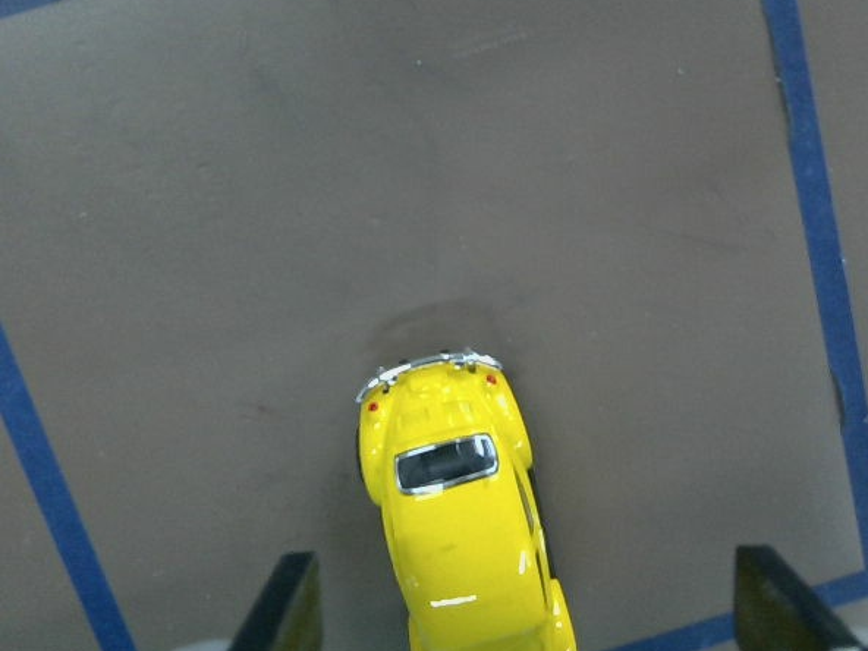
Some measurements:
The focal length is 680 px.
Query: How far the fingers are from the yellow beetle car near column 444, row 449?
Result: ~33 millimeters
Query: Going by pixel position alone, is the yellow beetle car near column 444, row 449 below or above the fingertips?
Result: above
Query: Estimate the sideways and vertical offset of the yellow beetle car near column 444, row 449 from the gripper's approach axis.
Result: left 19 millimeters, up 23 millimeters
